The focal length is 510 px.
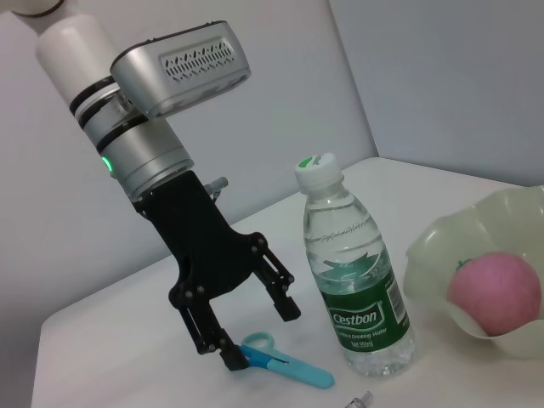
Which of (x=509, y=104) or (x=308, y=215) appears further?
(x=509, y=104)

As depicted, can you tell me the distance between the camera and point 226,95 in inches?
32.00

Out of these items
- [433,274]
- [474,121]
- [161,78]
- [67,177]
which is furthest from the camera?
[67,177]

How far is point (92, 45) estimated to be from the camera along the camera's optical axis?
361 mm

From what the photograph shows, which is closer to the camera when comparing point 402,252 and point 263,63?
point 402,252

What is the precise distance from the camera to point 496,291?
0.37m

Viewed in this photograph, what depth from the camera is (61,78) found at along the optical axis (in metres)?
0.36

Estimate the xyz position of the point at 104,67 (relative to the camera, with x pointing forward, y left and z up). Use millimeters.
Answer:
(361, 121, 96)

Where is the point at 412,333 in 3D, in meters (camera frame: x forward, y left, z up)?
(0.409, -0.106, -0.101)

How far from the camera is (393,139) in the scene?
83.9 cm

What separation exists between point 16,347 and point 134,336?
0.886 ft

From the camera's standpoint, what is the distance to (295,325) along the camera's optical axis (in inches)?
20.20

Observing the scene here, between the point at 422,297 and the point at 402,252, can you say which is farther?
the point at 402,252

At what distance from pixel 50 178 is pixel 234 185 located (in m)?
0.28

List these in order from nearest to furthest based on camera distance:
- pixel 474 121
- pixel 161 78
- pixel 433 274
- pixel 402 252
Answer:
pixel 161 78 → pixel 433 274 → pixel 402 252 → pixel 474 121

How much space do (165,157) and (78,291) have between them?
504 millimetres

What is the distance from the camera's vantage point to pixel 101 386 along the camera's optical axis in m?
0.54

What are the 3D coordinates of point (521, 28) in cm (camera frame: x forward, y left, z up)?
(52.5, -24.6, 17.9)

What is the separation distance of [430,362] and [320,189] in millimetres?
162

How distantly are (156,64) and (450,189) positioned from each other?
1.555ft

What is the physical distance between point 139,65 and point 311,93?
578 mm

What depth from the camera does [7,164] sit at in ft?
2.36

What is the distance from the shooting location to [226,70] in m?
0.33
